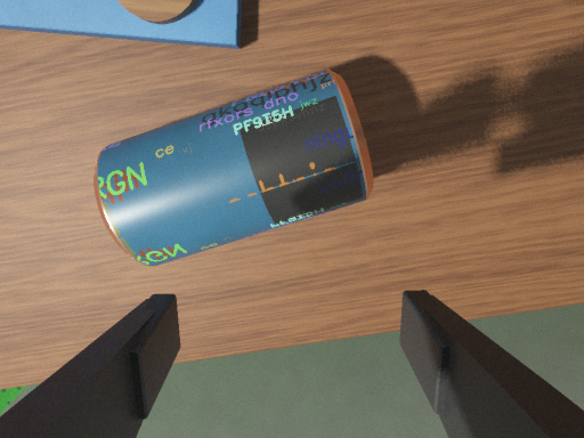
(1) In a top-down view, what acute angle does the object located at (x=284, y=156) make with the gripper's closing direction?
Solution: about 17°
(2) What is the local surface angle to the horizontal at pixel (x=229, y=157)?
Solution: about 19°
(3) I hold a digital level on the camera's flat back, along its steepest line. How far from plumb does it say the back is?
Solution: about 73°
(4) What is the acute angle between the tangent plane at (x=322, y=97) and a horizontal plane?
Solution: about 42°
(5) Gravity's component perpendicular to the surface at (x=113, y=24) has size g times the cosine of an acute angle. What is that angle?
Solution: about 0°
